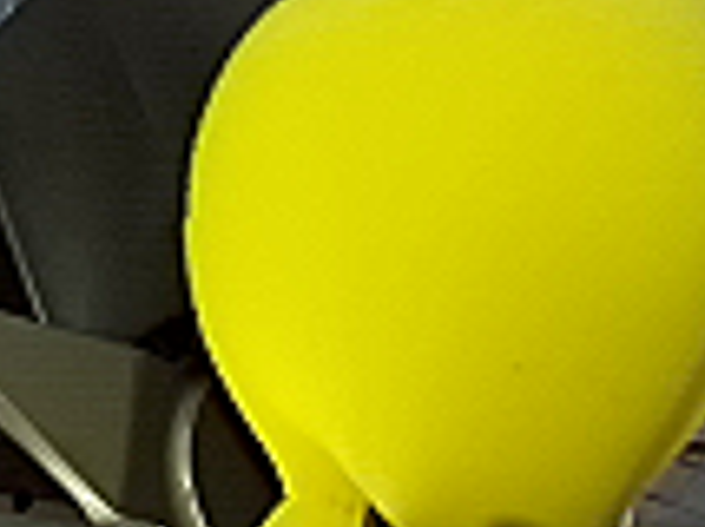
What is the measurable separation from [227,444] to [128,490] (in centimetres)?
5.1

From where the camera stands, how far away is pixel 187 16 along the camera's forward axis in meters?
0.280

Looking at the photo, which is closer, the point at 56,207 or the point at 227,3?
the point at 227,3

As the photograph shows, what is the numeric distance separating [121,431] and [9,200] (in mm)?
250

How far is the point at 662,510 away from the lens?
23.71 inches

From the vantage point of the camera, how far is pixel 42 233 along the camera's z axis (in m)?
0.392

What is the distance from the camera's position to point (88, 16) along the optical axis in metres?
0.350

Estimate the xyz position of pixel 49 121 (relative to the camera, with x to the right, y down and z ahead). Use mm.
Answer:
(-205, -96, 378)

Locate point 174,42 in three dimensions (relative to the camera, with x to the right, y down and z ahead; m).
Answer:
(-0.090, -0.112, 0.287)

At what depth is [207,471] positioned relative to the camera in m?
0.258

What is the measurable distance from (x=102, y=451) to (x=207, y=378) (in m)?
0.061

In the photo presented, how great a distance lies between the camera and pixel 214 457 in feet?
0.859

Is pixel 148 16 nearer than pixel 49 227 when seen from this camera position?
Yes

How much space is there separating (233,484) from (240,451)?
1.5 centimetres

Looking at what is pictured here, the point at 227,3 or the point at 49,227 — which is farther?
the point at 49,227

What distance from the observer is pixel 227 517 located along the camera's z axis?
0.842 ft

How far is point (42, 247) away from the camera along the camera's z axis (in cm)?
39.3
